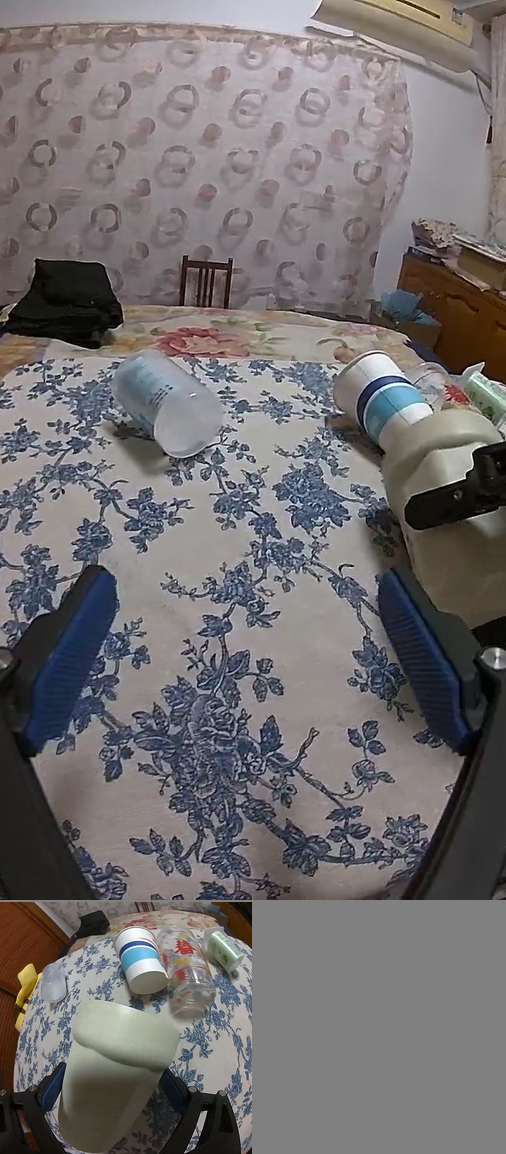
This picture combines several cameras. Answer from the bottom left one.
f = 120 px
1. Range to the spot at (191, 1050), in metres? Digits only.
0.122
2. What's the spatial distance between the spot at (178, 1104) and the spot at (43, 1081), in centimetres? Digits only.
10.1
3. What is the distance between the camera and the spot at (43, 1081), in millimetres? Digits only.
67
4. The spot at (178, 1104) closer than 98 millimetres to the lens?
yes
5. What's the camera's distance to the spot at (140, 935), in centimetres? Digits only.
12.2
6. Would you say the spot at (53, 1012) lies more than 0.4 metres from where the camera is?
no
